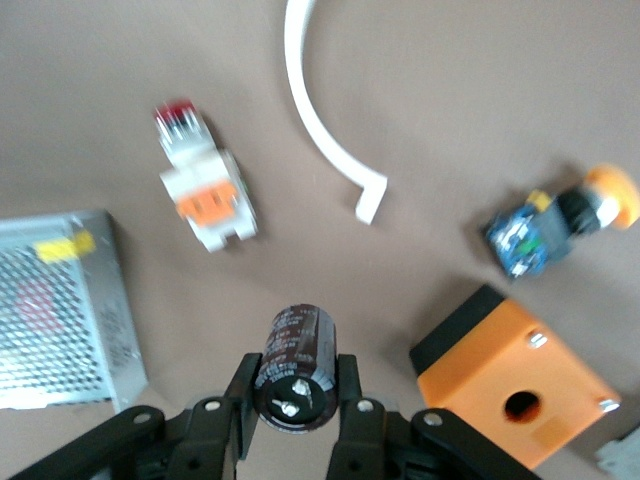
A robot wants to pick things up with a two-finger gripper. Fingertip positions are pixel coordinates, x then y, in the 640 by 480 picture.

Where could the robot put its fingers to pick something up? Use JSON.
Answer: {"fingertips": [[165, 193], [252, 157]]}

